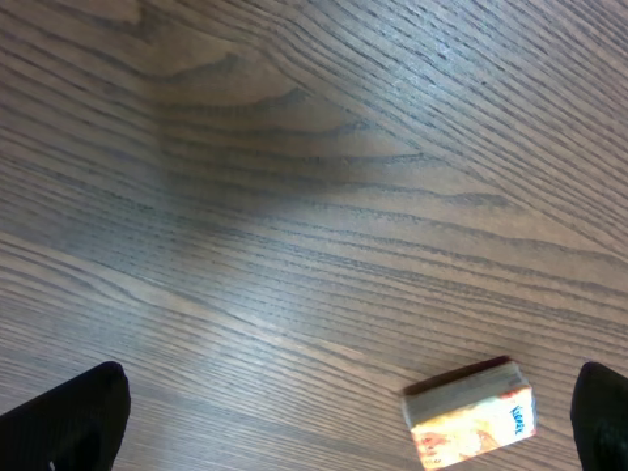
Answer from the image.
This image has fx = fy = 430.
**Question:** What's the spatial distance between pixel (543, 268) and pixel (427, 270) (centimetres)?
**Answer:** 6.8

**Question:** Work out how far pixel (208, 279) is from the camera's viewpoint. Measure in centimetres.
**Answer:** 22.7

**Question:** What's the camera's distance to pixel (594, 200) (centimetres)?
**Answer:** 21.4

**Question:** I need to know if pixel (429, 300) is closer than 50 cm to the camera. Return a boolean.
**Answer:** True

**Question:** Could you check if pixel (427, 270) is closer to the camera than 16 cm? Return a boolean.
**Answer:** False

**Question:** Tell me how far into the scene pixel (157, 329) sits, measured from the camera. Measure in centimetres.
**Answer:** 24.0

